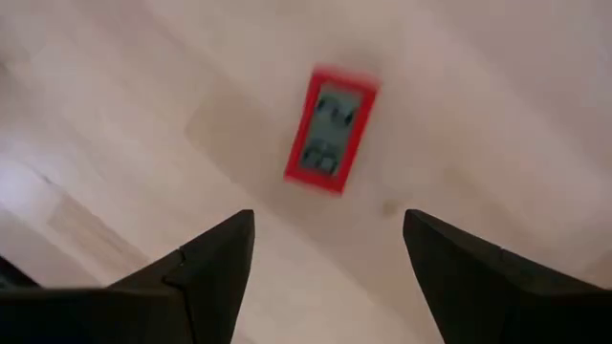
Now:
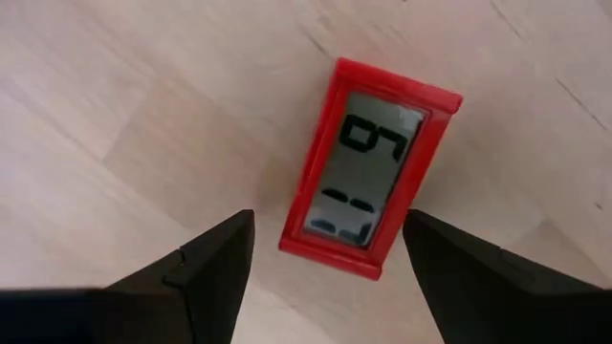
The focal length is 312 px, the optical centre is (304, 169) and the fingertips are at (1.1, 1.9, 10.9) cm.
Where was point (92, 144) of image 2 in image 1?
[175, 122]
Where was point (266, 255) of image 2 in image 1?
[275, 187]
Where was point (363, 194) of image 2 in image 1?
[330, 146]
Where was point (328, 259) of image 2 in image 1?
[311, 185]
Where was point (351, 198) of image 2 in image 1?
[323, 150]
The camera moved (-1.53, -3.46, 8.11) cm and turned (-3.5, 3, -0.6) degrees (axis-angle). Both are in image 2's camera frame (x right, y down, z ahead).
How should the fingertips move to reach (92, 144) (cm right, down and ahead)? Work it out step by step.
Match in image 1: (175, 122)
Lens distortion: small
Without the rotation = (175, 122) rotated by (3.5, -3, 0.6) degrees = (154, 99)
Parallax in x = 154 − 92 = 62 px
Pixels from centre = 154 − 304 = -150 px
Depth = (focal length × move right − pixels from centre × move ahead) / parallax = (312 × (-1.53) − (-150) × 8.11) / 62 = (-477.36 − (-1216.5)) / 62 = 739.14 / 62 = 11.9 cm
Right of the camera = (x − centre x) × depth / focal length = (92 − 304) × 11.9 / 312 = -8.1 cm
Down from the camera = (y − centre y) × depth / focal length = (144 − 169) × 11.9 / 312 = -1.0 cm
From the fingertips = (right, down, depth) − fingertips = (-8.1, -1.0, 11.9) − (1.1, 1.9, 10.9) = (-9.2, -2.9, 1.0) cm
Is that point where the fingertips would close? no
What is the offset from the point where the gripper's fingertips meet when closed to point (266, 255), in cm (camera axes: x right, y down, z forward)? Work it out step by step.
Match in image 1: (275, 187)
Lens distortion: small
Without the rotation = (275, 187) rotated by (3.5, -3, 0.6) degrees = (258, 168)
Parallax in y = 168 − 255 = -87 px
Pixels from centre = 168 − 169 = -1 px
Depth = (focal length × move down − pixels from centre × move ahead) / parallax = (312 × (-3.46) − (-1) × 8.11) / (-87) = (-1079.52 − (-8.11)) / (-87) = -1071.41 / (-87) = 12.3 cm
Right of the camera = (x − centre x) × depth / focal length = (266 − 304) × 12.3 / 312 = -1.5 cm
Down from the camera = (y − centre y) × depth / focal length = (255 − 169) × 12.3 / 312 = 3.4 cm
From the fingertips = (right, down, depth) − fingertips = (-1.5, 3.4, 12.3) − (1.1, 1.9, 10.9) = (-2.6, 1.5, 1.4) cm
Is that point where the fingertips would close? no
